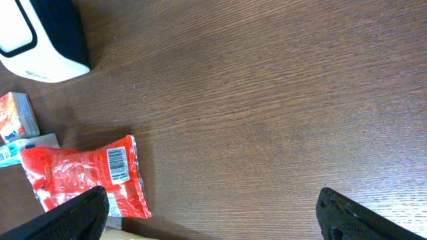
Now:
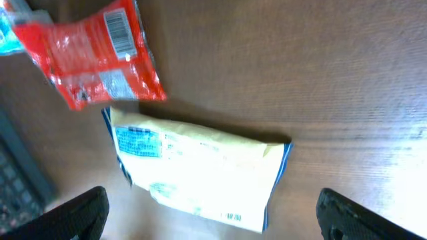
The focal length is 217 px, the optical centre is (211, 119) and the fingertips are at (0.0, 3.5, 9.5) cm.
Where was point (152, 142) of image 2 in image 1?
out of view
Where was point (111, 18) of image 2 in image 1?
[112, 153]
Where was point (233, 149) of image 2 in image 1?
out of view
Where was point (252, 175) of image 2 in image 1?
out of view
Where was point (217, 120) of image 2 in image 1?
[194, 239]
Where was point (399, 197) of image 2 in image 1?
out of view
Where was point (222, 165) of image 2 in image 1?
out of view
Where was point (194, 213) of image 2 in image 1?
out of view
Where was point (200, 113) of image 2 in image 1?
[179, 231]
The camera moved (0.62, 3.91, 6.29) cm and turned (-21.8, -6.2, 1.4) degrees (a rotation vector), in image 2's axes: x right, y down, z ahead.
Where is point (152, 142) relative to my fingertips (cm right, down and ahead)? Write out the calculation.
Same point in image 1: out of view, so can't triangulate
Estimated depth ≈ 25.1 cm
Right of the camera = (x - centre x) · depth / focal length = (152 - 211) · 25.1 / 217 = -6.8 cm
Down from the camera = (y - centre y) · depth / focal length = (142 - 119) · 25.1 / 217 = 2.7 cm
From the fingertips = (right, down, depth) - fingertips = (-6.8, 2.7, 25.1) - (0.0, 3.5, 9.5) = (-6.8, -0.8, 15.6) cm
If I closed now, would that point be between the fingertips? no
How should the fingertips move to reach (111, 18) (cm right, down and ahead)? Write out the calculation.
Same point in image 1: (112, 153)
Lens distortion: small
Without the rotation = (112, 153) rotated by (21.8, 6.2, -1.4) degrees = (138, 72)
Shift in y = 72 - 18 = 54 px
Pixels from centre = 72 - 119 = -47 px
Depth = (focal length · move down - pixels from centre · move ahead) / shift = (217 · 3.91 - (-47) · 6.29) / 54 = (848.47 - (-295.63)) / 54 = 1144.1 / 54 = 21.2 cm
Right of the camera ≈ -9.9 cm
Down from the camera ≈ -9.9 cm
From the fingertips = (right, down, depth) - fingertips = (-9.9, -9.9, 21.2) - (0.0, 3.5, 9.5) = (-9.9, -13.4, 11.7) cm
If I closed now, would that point be between the fingertips? no
